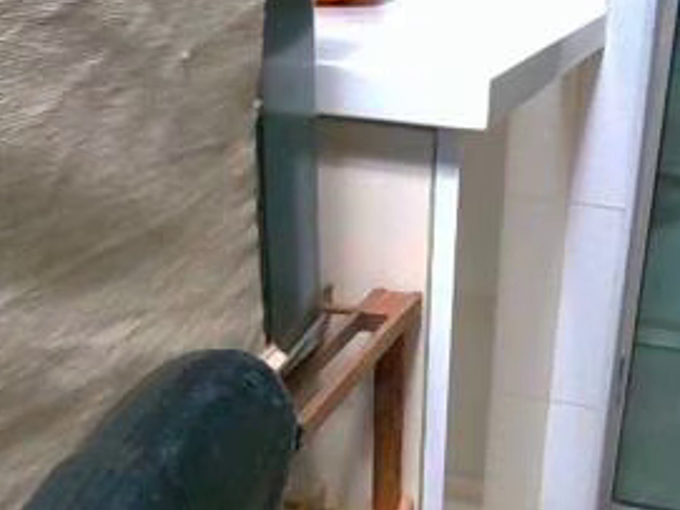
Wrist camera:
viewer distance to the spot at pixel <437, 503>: 77.2cm
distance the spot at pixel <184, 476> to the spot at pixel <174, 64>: 35.1cm
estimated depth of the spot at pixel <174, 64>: 41.4cm
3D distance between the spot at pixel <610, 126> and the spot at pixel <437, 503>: 45.9cm
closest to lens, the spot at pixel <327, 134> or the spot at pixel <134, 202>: the spot at pixel <134, 202>
